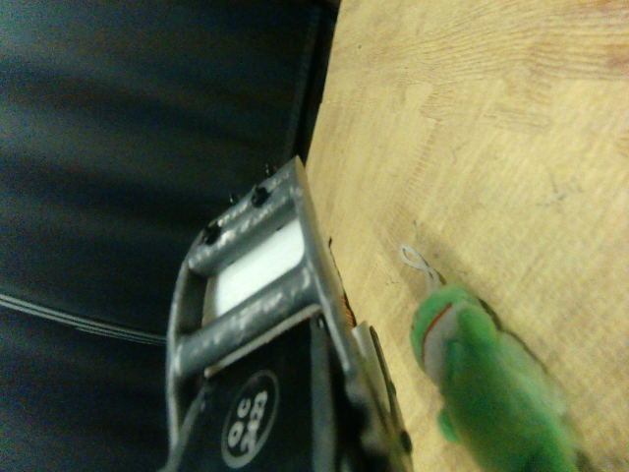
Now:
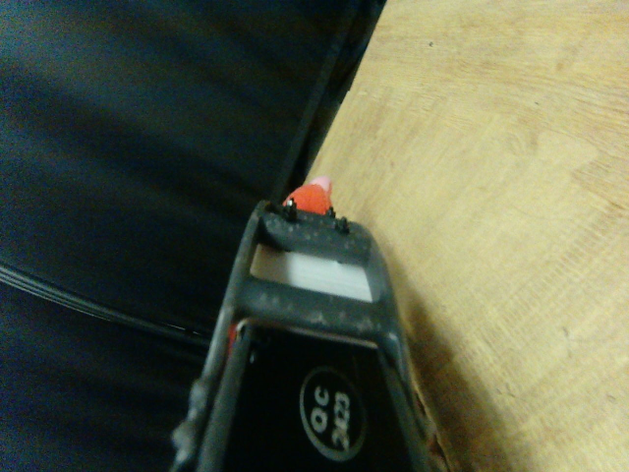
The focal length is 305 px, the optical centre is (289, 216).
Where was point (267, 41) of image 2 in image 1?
[244, 79]
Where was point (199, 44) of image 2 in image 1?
[189, 92]
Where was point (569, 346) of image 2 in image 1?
[417, 232]
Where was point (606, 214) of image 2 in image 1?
[434, 129]
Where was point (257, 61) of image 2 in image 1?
[239, 96]
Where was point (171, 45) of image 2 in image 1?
[169, 97]
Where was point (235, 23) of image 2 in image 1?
[215, 70]
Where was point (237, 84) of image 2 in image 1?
[225, 117]
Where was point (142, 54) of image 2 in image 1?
[148, 108]
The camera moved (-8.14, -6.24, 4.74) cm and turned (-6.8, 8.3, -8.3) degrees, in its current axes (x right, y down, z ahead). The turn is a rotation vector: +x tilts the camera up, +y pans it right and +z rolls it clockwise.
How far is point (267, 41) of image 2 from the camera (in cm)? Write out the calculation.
In image 1: (244, 79)
Lens distortion: small
Corrected for the turn = (244, 79) rotated by (6.8, -8.3, 8.3) degrees = (218, 19)
Disparity in x = 218 − 267 = -49 px
Pixels from centre = 218 − 289 = -71 px
Depth = (focal length × move right − pixels from centre × move ahead) / disparity = (305 × (-8.14) − (-71) × 4.74) / (-49) = (-2482.7 − (-336.54)) / (-49) = -2146.16 / (-49) = 43.8 cm
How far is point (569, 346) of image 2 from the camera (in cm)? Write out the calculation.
In image 1: (417, 232)
Lens distortion: small
Corrected for the turn = (417, 232) rotated by (6.8, -8.3, 8.3) degrees = (367, 210)
Disparity in x = 367 − 569 = -202 px
Pixels from centre = 367 − 289 = 78 px
Depth = (focal length × move right − pixels from centre × move ahead) / disparity = (305 × (-8.14) − 78 × 4.74) / (-202) = (-2482.7 − 369.72) / (-202) = -2852.42 / (-202) = 14.1 cm
